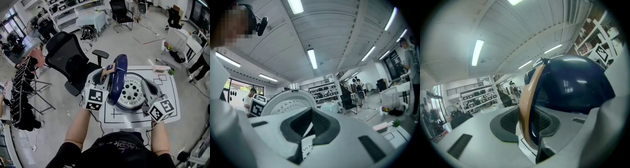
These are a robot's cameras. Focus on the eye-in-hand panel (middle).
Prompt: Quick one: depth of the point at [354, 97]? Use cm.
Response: 241.2 centimeters

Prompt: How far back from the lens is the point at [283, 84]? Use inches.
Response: 149.5 inches

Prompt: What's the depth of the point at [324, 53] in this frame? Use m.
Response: 1.963 meters

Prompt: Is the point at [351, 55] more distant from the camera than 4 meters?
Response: No

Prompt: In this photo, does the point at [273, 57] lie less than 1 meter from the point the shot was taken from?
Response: No

